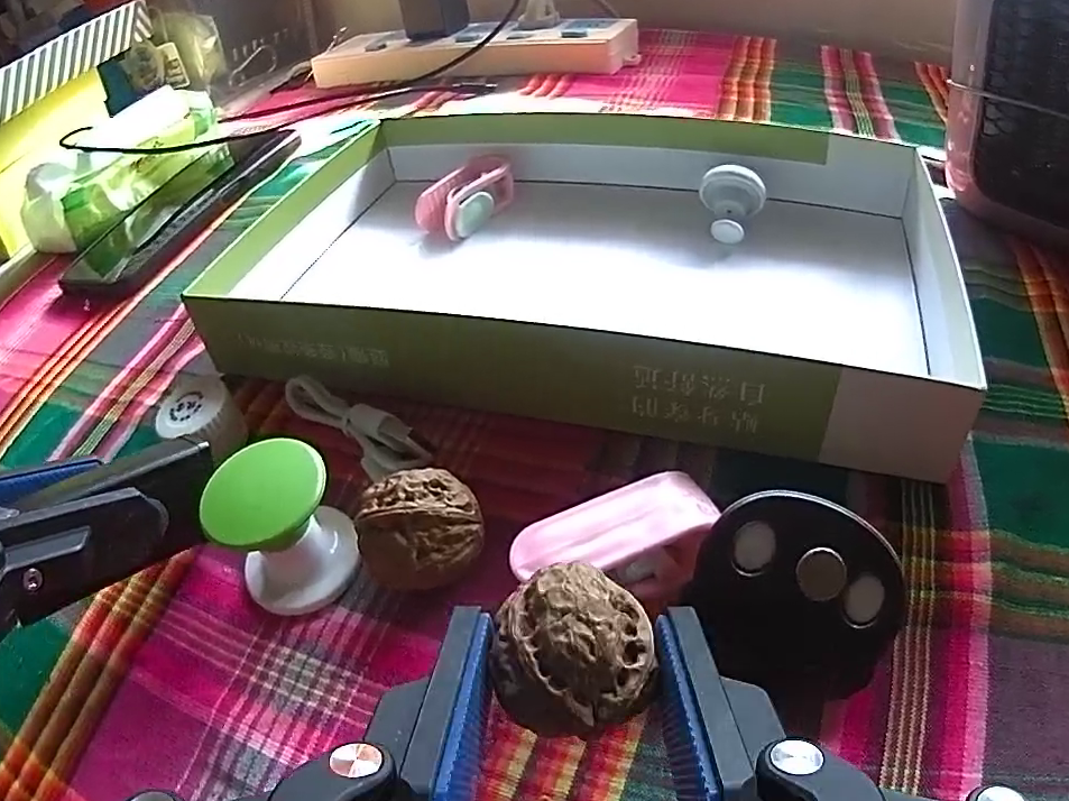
1. Pick the item nearer the photo's right edge: the black disc seen at x=802, y=583 or the walnut seen at x=574, y=651?
the black disc
2. If the goal is to get the green-topped knob seen at x=266, y=494 farther from the photo's vertical midline, should I tap its right or left side?
right
3. If a flashlight at the black disc seen at x=802, y=583 were aimed straight at the green-topped knob seen at x=266, y=494, which way across the photo would its beam point, left or right?
left
